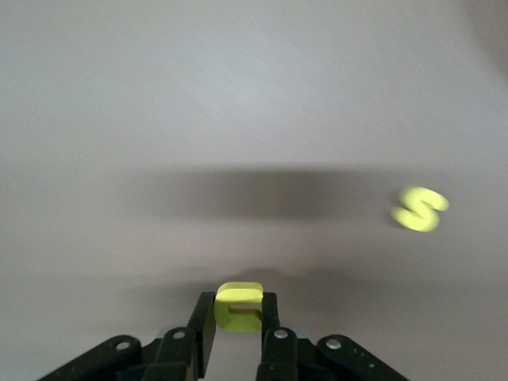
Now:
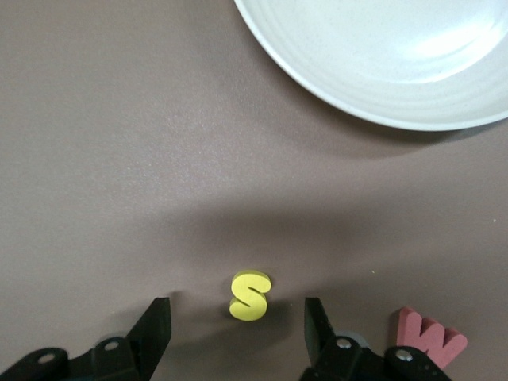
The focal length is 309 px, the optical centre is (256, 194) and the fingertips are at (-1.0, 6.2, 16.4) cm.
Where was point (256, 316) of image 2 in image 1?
[429, 228]
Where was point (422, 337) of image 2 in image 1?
out of view
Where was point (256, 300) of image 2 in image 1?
[431, 214]
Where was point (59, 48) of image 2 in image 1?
out of view
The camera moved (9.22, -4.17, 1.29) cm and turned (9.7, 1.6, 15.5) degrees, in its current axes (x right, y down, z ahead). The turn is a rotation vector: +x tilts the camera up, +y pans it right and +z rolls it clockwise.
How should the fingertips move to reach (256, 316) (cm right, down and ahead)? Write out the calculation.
Same point in image 1: (429, 228)
Lens distortion: small
Without the rotation = (429, 228) rotated by (-9.7, -1.6, -15.5) degrees = (431, 233)
Disparity in x = 431 - 256 = 175 px
Pixels from centre = 431 - 256 = 175 px
Depth = (focal length · move right - pixels from centre · move ahead) / disparity = (309 · 9.22 - 175 · 1.29) / 175 = (2848.98 - 225.75) / 175 = 2623.23 / 175 = 15.0 cm
Right of the camera = (x - centre x) · depth / focal length = (256 - 256) · 15.0 / 309 = 0.0 cm
Down from the camera = (y - centre y) · depth / focal length = (316 - 194) · 15.0 / 309 = 5.9 cm
Offset = (right, down, depth) - fingertips = (0.0, 5.9, 15.0) - (-1.0, 6.2, 16.4) = (1.0, -0.3, -1.4) cm
Between the fingers? yes
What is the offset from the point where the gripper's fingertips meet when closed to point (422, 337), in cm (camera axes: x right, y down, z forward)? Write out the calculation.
Same point in image 1: out of view, so can't triangulate
Estimated depth ≈ 16.1 cm
Right of the camera ≈ 8.8 cm
Down from the camera ≈ 7.6 cm
Offset = (right, down, depth) - fingertips = (8.8, 7.6, 16.1) - (-1.0, 6.2, 16.4) = (9.8, 1.4, -0.3) cm
Between the fingers? no
